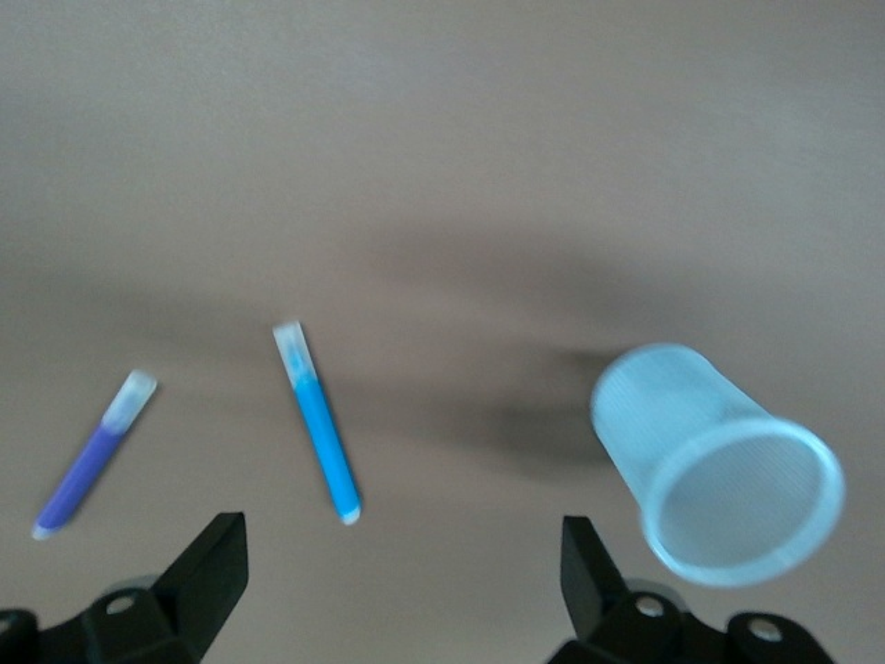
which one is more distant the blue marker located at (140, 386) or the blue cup The blue marker
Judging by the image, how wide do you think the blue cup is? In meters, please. Around 0.083m
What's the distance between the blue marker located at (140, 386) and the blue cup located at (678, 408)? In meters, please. Around 0.299m
